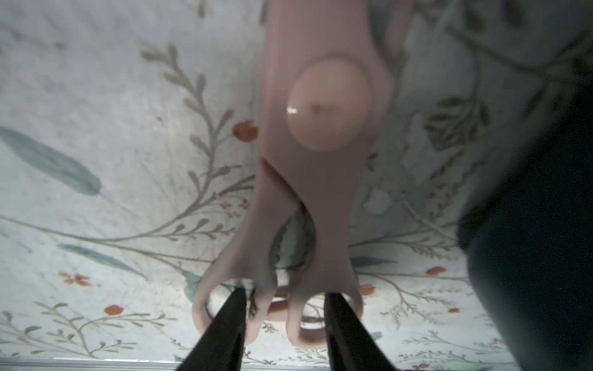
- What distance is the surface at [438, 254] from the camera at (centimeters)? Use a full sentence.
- The range from the camera to the surface at [438, 254] is 8.5 cm.
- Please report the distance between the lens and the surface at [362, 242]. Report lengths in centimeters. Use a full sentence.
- The distance from the camera to the surface at [362, 242] is 7.9 cm.
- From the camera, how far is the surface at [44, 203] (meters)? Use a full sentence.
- The distance between the lens and the surface at [44, 203] is 0.063 m.
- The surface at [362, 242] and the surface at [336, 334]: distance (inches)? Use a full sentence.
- The segment joining the surface at [362, 242] and the surface at [336, 334] has a length of 1.3 in.
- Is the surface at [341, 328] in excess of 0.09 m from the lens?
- no
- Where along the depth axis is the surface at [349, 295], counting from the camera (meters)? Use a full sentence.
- From the lens, the surface at [349, 295] is about 0.086 m away.
